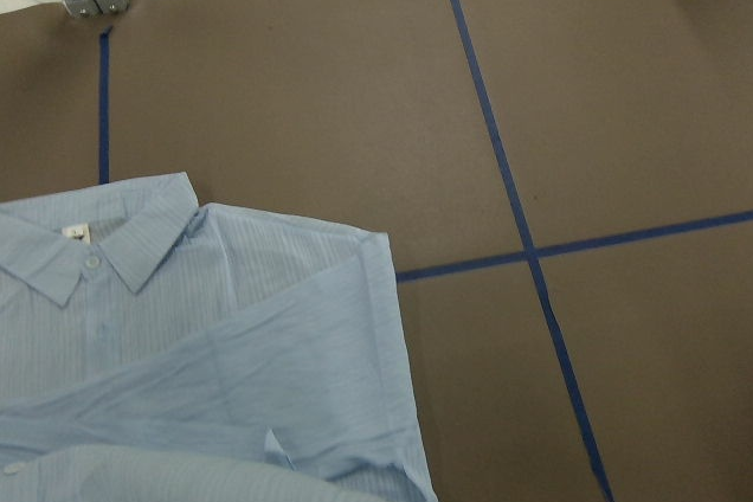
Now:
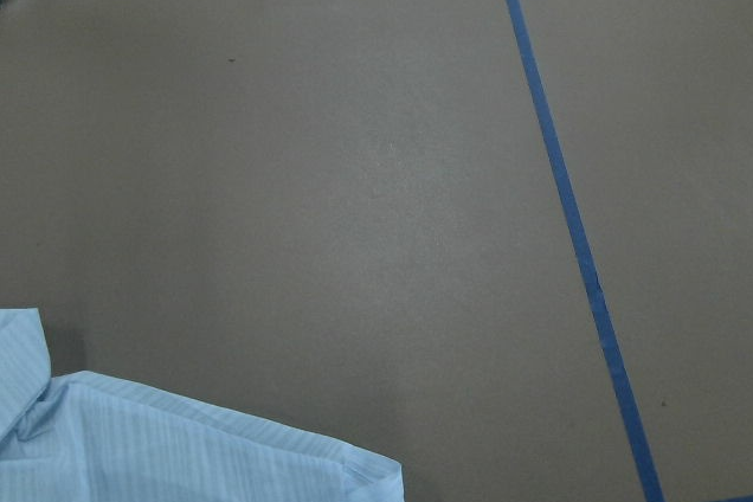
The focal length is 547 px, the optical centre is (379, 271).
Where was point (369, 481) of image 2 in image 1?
[371, 242]
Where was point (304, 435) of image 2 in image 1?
[334, 224]
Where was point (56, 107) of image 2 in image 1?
[171, 66]
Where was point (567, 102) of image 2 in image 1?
[483, 32]
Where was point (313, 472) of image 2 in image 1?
[341, 241]
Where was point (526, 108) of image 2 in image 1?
[456, 38]
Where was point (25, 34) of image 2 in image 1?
[144, 24]
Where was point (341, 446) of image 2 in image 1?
[354, 229]
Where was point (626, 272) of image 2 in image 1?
[517, 129]
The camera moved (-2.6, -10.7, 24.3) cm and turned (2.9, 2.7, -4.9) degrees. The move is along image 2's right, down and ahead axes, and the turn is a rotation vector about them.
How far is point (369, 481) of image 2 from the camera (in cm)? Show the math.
In image 1: (371, 242)
Lens distortion: small
Corrected for the turn = (371, 242) rotated by (-2.9, -2.7, 4.9) degrees = (347, 268)
Shift in y = 268 - 481 = -213 px
Pixels from centre = 268 - 271 = -3 px
Depth = (focal length * move down - pixels from centre * move ahead) / shift = (547 * (-10.7) - (-3) * 24.3) / (-213) = (-5852.9 - (-72.9)) / (-213) = -5780 / (-213) = 27.1 cm
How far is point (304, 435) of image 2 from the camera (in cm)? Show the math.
In image 1: (334, 224)
Lens distortion: small
Corrected for the turn = (334, 224) rotated by (-2.9, -2.7, 4.9) degrees = (311, 247)
Shift in y = 247 - 435 = -188 px
Pixels from centre = 247 - 271 = -24 px
Depth = (focal length * move down - pixels from centre * move ahead) / shift = (547 * (-10.7) - (-24) * 24.3) / (-188) = (-5852.9 - (-583.2)) / (-188) = -5269.7 / (-188) = 28.0 cm
